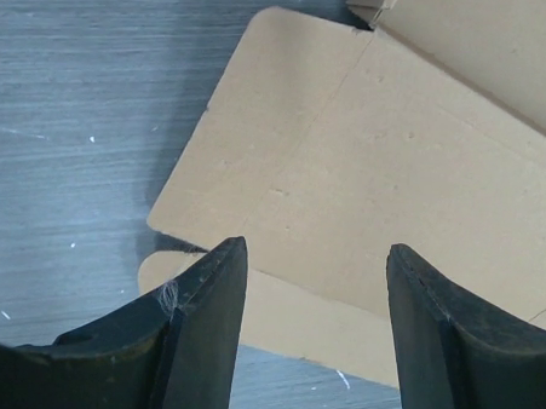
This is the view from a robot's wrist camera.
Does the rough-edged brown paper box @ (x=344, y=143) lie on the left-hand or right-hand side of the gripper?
Right.
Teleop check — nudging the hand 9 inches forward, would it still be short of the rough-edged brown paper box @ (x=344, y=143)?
No.
